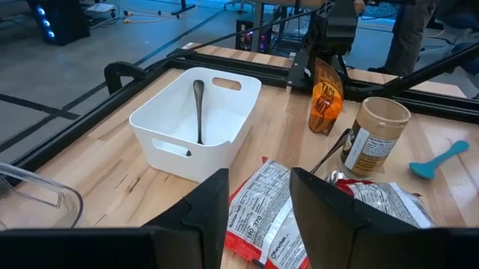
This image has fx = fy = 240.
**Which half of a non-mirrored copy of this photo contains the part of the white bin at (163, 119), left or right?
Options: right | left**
left

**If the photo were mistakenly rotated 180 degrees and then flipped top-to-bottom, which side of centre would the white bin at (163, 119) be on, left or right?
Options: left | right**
right

